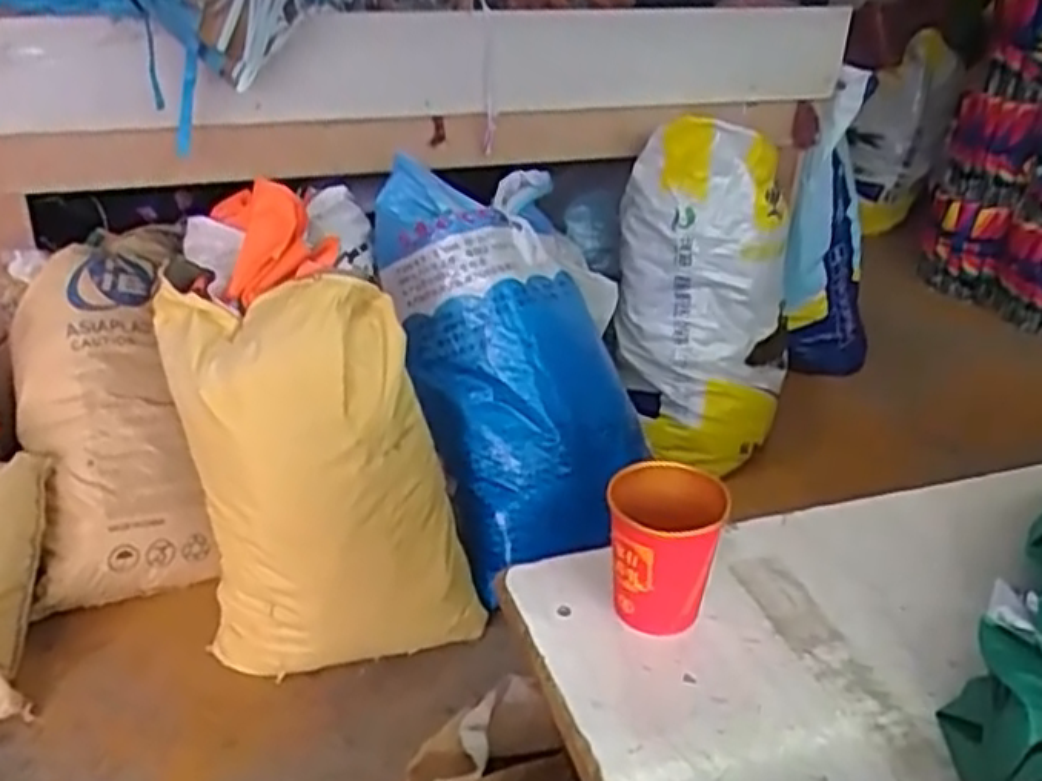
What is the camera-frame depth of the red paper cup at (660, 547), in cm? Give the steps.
Opposite edges: (665, 460), (665, 635)
Actual size across the line of sight ≈ 10.7 cm
Size in the image = 635 - 460 = 175 px
Focal length ≈ 970 px
Distance = focal length × actual size / size in the image = 970 × 10.7 / 175 = 59.3 cm
